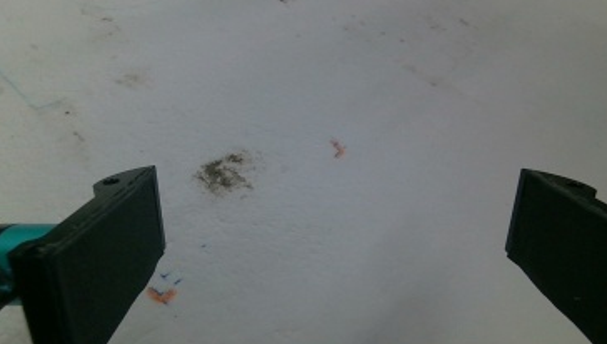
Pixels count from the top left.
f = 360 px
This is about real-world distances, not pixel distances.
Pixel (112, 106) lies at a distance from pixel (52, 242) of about 12.8 cm.
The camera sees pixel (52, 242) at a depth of 5.7 cm.
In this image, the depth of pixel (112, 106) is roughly 16.7 cm.
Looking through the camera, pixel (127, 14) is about 21.1 cm away.
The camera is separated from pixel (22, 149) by 14.4 cm.
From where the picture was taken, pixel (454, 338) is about 13.3 cm away.
